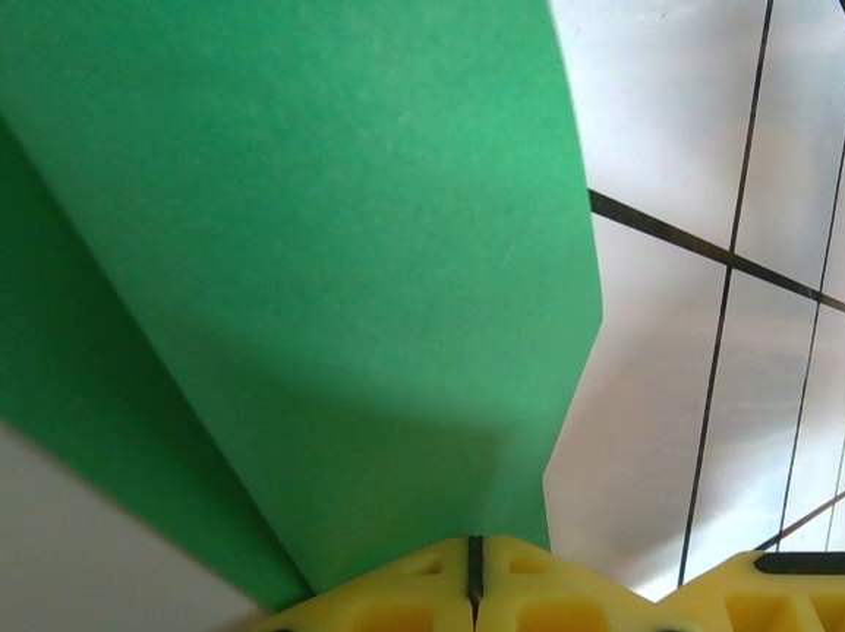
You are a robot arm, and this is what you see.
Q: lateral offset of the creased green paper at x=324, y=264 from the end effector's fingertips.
About 0.7 inches left, I think.
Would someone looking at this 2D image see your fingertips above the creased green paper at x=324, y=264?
No.
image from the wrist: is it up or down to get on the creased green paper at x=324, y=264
Up, in the camera frame.
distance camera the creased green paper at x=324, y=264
It's 2.6 inches away.
